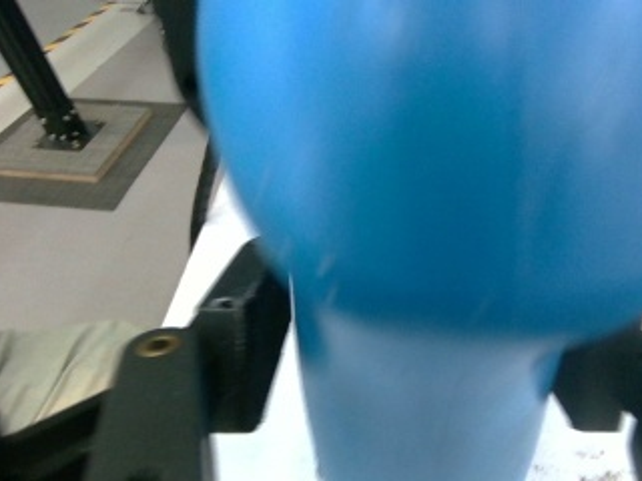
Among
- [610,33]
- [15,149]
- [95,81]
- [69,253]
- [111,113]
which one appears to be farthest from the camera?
[95,81]

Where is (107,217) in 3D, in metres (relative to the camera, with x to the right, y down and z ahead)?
(-0.606, -0.066, 1.301)

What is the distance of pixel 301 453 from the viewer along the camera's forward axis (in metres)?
0.209

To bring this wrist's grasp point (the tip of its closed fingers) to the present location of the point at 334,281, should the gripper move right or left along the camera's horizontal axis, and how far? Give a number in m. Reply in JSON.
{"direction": "left", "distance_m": 0.017}

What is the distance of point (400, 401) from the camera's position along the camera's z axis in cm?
7.2

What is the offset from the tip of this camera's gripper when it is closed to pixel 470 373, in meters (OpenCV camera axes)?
(0.004, 0.014, -0.046)

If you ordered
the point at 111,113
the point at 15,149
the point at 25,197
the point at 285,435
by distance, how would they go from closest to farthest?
1. the point at 285,435
2. the point at 25,197
3. the point at 15,149
4. the point at 111,113

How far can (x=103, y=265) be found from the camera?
1.178 meters

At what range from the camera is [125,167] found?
1.461 metres

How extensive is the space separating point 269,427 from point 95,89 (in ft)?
6.466

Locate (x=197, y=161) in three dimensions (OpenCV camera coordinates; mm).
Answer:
(-398, -259, 1464)

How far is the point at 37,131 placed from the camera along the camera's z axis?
158.6 centimetres

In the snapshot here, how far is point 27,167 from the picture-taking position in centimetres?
144.8

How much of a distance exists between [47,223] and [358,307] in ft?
4.801

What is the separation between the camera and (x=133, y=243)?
48.18 inches

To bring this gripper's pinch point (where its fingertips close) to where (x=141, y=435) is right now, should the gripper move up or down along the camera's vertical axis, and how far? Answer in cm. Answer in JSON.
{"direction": "down", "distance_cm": 1.7}

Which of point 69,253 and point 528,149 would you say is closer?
point 528,149

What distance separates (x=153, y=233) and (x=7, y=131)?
80.7cm

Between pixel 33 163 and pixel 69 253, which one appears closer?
pixel 69 253

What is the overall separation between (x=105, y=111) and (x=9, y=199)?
47.4cm

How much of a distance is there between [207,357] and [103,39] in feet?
8.351

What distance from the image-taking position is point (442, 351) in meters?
0.062

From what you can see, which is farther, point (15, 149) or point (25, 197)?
point (15, 149)

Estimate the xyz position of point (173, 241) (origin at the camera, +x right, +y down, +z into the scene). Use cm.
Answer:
(-39.5, 0.3, 121.8)

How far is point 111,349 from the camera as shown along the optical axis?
0.403 meters

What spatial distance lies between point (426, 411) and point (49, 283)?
128.3 cm

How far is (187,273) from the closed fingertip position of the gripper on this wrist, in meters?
0.207
